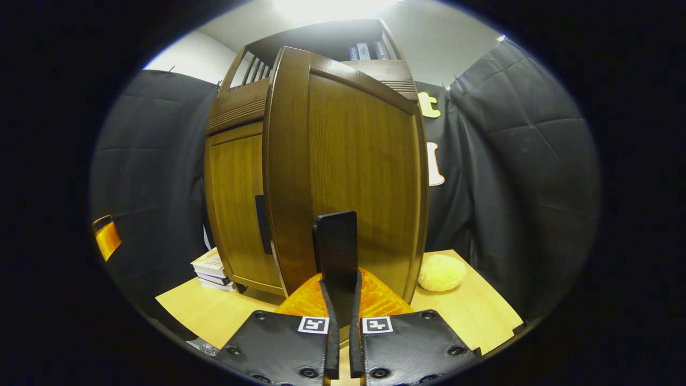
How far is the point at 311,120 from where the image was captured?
4.37 inches

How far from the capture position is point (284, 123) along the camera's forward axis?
0.317ft

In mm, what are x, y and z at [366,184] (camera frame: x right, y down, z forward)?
(19, -12, 148)

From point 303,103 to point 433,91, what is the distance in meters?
0.967

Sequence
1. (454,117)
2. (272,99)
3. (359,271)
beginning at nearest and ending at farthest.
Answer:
1. (272,99)
2. (359,271)
3. (454,117)

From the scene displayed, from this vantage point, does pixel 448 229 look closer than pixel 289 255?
No

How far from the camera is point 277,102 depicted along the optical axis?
0.091m

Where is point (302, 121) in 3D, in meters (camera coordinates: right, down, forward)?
(-0.028, -0.058, 0.104)

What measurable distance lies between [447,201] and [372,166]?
2.363ft

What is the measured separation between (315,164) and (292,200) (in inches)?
1.31

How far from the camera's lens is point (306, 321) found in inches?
2.37

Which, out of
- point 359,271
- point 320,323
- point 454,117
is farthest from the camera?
point 454,117

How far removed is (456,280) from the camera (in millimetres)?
281

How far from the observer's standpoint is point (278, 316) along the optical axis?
0.201 ft

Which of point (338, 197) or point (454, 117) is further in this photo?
point (454, 117)

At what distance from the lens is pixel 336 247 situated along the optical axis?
0.362 feet

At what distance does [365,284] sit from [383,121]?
162mm

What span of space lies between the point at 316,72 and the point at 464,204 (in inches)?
33.50

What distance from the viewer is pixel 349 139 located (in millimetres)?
134

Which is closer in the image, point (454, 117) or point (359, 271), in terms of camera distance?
point (359, 271)

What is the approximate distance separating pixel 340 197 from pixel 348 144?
0.161 ft

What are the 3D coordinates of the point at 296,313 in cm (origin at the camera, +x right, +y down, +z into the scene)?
(-2.6, 7.1, 7.1)

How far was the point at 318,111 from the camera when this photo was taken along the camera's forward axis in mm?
114
